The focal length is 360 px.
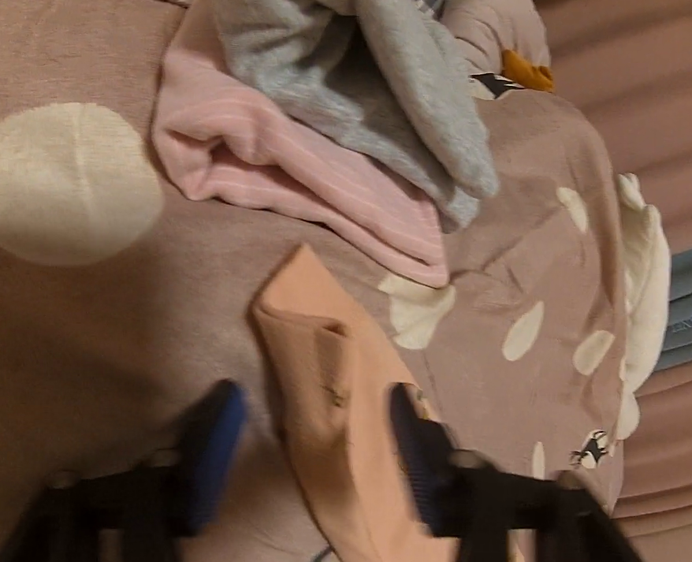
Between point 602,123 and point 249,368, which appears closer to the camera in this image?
point 249,368

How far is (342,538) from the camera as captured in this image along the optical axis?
0.122 meters

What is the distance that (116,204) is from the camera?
0.312 ft

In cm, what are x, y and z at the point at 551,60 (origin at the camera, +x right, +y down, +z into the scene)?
(72.1, -76.8, 89.5)

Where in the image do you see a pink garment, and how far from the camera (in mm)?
[275, 172], 136 mm

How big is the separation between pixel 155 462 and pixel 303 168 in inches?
4.41

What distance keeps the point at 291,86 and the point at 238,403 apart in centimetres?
11.8

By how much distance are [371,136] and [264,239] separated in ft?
0.227

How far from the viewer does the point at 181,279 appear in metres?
0.107

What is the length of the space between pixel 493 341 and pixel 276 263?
0.225m

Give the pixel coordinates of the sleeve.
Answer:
(350,386)

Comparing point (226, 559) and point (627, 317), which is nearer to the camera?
point (226, 559)

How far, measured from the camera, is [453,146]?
161mm

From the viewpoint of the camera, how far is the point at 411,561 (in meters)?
0.150

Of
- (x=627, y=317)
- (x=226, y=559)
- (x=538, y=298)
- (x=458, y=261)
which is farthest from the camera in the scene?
(x=627, y=317)

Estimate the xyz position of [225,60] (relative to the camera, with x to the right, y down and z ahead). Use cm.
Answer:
(-4.4, -8.4, 11.0)

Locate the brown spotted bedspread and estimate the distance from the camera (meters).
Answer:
(32, 300), 0.070 meters

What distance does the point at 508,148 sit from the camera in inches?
13.39

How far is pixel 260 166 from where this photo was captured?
0.132 meters

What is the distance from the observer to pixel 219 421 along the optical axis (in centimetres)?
8.4
